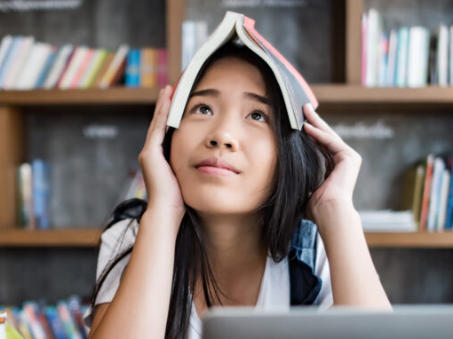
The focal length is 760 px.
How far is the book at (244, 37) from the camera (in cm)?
92.8
